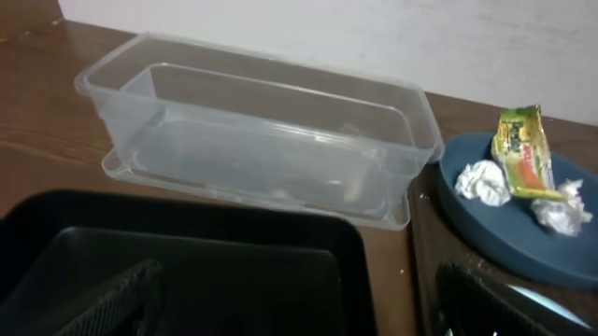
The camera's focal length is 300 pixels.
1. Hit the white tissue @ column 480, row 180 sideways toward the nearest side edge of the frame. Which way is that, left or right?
right
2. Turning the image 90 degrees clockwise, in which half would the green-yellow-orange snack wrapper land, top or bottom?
bottom
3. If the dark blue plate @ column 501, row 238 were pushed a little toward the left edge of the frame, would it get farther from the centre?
no
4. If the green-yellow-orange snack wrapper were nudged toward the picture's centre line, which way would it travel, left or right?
left
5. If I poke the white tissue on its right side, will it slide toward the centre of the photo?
yes
